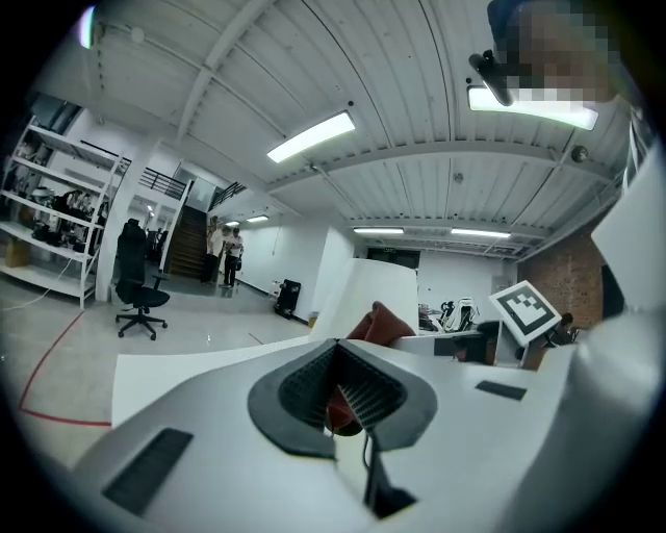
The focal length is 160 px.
In this photo, of the surface at column 395, row 172 and the surface at column 377, row 238, the one closer to the camera is the surface at column 395, row 172.
The 3D distance between the surface at column 286, row 123 and the surface at column 324, row 182 comes to 1.26 m.
The surface at column 255, row 252 is more remote from the camera than the surface at column 324, row 182 by 2.21 m.
The distance from the camera to the surface at column 286, row 123 is 1.59 m.
